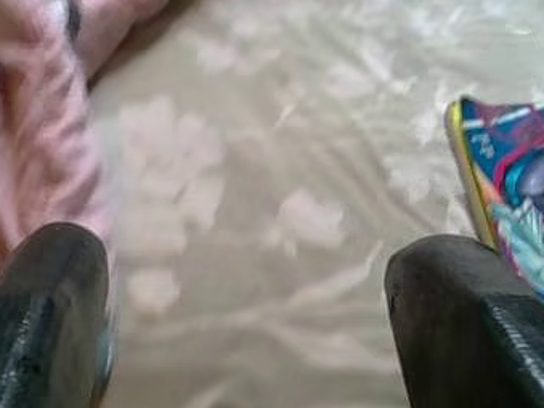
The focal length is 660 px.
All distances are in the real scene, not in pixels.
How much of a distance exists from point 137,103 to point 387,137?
0.176m

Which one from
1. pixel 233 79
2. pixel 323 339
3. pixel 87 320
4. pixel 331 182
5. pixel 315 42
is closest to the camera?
pixel 87 320

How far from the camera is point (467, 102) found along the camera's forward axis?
479mm

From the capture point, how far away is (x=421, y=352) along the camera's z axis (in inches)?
3.68

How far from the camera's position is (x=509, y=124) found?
478mm

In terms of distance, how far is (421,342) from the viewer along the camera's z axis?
93mm

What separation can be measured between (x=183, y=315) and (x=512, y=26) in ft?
1.226

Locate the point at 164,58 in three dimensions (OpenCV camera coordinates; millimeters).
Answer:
(-79, -105, 466)

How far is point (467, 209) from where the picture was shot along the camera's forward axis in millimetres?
442

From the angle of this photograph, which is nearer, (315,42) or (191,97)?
(191,97)

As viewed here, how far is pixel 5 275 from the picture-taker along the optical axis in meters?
0.081

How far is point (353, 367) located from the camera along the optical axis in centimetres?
36.8

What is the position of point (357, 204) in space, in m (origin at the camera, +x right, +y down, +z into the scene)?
(0.054, 0.001, 0.428)

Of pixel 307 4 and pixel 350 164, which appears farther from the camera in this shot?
pixel 307 4

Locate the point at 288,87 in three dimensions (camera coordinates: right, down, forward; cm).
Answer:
(1.0, -8.4, 47.4)

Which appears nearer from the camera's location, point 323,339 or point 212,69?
point 323,339

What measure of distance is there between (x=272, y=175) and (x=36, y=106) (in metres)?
0.157

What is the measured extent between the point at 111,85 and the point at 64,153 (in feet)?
0.357

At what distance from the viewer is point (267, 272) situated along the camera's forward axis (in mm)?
389

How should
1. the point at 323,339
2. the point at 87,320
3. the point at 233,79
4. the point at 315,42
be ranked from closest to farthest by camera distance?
1. the point at 87,320
2. the point at 323,339
3. the point at 233,79
4. the point at 315,42

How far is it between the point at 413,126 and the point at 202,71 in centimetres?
15.6

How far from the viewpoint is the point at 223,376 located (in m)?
0.351

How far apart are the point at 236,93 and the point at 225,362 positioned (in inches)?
7.77
